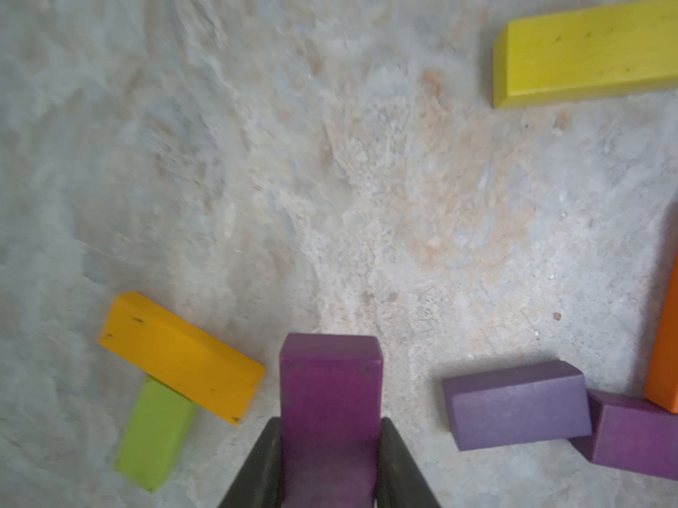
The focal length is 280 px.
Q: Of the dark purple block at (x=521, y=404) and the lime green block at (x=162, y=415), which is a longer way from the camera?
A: lime green block
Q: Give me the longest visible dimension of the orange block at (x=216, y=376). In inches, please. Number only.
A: 3.4
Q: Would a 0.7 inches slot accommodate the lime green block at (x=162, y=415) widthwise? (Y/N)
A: N
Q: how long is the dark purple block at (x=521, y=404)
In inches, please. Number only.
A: 2.4
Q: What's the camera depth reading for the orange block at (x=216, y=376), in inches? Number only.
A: 5.8
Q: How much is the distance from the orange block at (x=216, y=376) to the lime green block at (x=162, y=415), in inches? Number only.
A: 1.5
